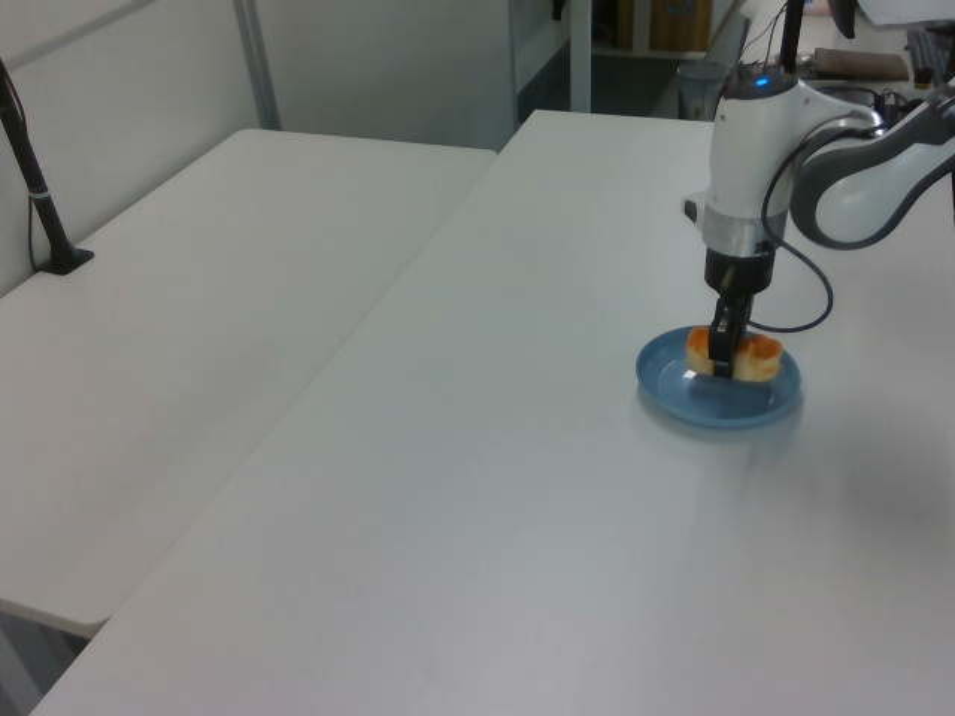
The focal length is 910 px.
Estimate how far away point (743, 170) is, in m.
0.920
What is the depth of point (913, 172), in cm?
81.1
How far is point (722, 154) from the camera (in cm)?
92.7
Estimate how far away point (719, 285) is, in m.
1.019
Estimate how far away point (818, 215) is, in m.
0.844
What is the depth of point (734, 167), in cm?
92.4
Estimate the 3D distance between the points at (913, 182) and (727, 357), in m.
0.300
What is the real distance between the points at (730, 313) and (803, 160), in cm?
20.6
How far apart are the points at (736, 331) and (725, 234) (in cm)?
14.0
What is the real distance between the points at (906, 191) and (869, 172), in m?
0.040
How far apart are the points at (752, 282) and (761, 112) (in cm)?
19.8
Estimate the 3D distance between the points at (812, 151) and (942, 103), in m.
0.122
